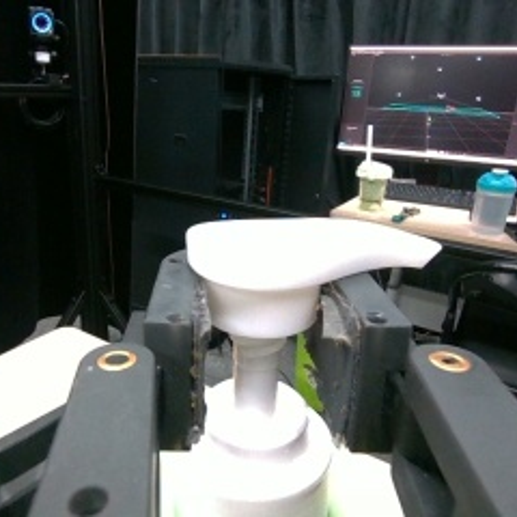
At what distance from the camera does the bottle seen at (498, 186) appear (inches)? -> 44.0in
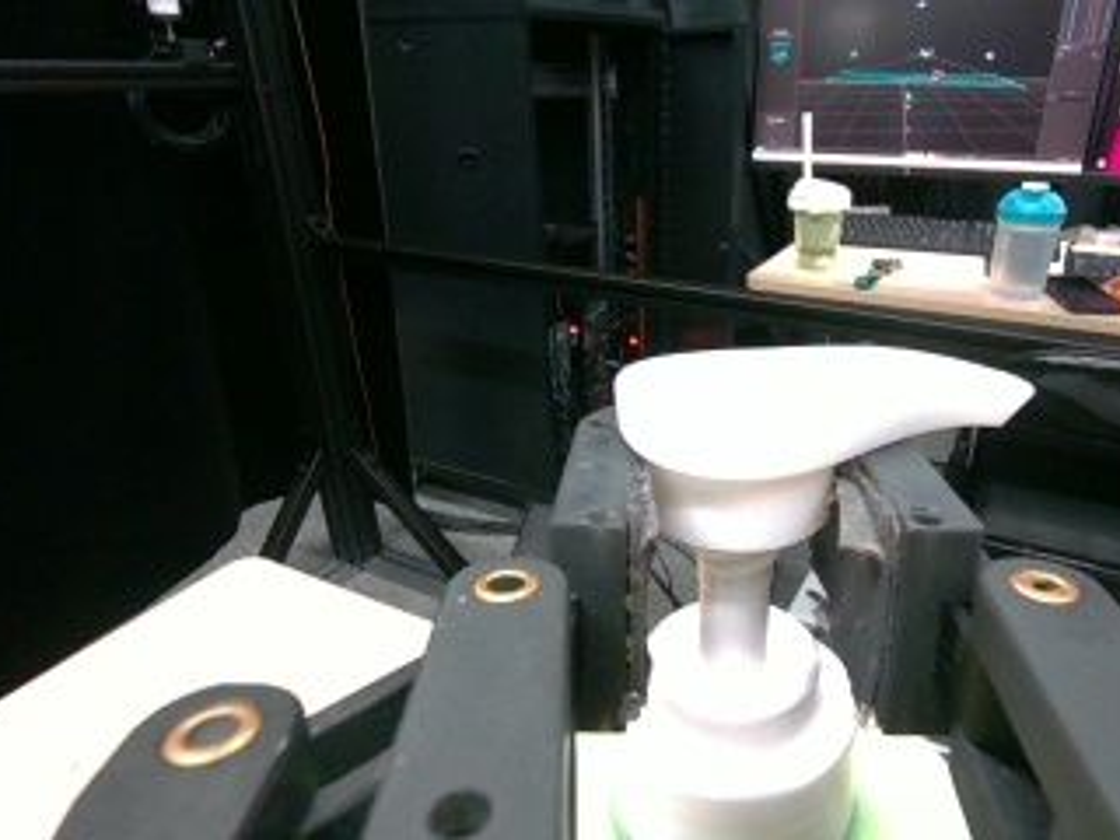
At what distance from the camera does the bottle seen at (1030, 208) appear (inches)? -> 40.5in
